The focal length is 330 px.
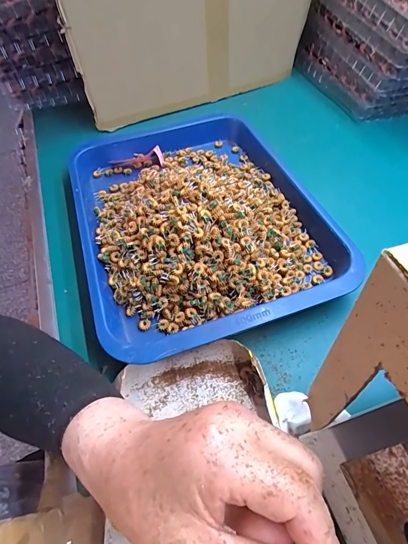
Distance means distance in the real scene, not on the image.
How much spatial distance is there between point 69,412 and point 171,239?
0.613 ft

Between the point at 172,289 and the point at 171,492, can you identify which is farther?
the point at 172,289

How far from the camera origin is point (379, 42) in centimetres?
52.9

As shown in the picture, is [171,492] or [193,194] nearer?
[171,492]

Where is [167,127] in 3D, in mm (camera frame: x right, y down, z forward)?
(-59, -233, 533)

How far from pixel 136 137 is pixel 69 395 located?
42.6 cm

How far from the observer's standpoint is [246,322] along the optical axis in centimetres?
31.9

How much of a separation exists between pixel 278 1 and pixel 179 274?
577 mm

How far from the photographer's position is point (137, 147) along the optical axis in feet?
1.722

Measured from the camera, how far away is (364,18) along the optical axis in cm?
54.8

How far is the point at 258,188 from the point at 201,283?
0.639 feet

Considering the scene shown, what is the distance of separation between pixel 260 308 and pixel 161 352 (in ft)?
0.345

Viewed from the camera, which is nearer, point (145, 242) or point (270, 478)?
point (270, 478)

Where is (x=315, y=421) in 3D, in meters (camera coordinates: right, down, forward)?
(0.079, 0.105, 0.233)

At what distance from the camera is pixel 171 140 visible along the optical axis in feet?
1.768

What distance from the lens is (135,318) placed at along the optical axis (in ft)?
1.191

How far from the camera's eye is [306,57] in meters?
0.704

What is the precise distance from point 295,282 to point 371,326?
0.220 meters

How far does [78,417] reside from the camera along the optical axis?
207mm

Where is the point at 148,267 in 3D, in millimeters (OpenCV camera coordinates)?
(-59, -5, 351)

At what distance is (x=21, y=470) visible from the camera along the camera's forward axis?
1.192ft

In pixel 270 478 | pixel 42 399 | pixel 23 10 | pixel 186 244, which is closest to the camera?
pixel 270 478

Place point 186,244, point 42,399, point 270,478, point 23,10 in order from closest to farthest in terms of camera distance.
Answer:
point 270,478 → point 42,399 → point 186,244 → point 23,10
